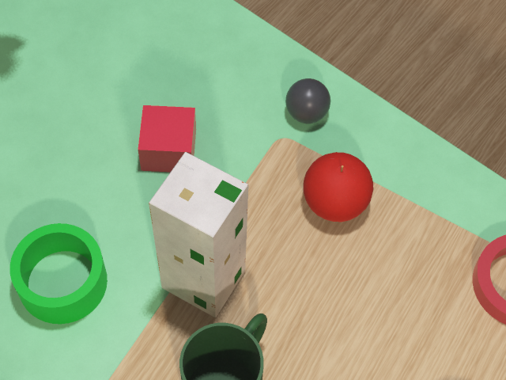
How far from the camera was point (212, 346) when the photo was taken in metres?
0.98

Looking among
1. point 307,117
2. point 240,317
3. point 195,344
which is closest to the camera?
point 195,344

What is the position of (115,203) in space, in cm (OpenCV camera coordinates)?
(-15.9, 1.5, 111.1)

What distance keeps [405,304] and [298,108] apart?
0.854 ft

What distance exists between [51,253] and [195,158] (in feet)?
0.86

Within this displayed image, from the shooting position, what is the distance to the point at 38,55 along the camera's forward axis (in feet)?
3.97

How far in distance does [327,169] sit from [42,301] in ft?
1.10

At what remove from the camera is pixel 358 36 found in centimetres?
218.8

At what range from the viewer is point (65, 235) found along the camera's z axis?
41.13 inches

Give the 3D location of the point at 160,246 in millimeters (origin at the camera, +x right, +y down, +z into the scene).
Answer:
(-92, 56, 958)

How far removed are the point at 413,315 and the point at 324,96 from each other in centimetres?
27.6

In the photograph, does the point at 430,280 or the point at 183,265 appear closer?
the point at 183,265

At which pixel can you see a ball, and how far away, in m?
(307,100), 1.126 m

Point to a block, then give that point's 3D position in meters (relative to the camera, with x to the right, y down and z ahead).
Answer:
(165, 136), at (-0.100, -0.061, 1.100)

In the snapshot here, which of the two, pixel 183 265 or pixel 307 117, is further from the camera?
pixel 307 117

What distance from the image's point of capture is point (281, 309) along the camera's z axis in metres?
1.05

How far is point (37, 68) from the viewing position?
1199 mm

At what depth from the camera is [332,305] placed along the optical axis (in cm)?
105.5

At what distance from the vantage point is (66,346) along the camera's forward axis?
102.7 centimetres
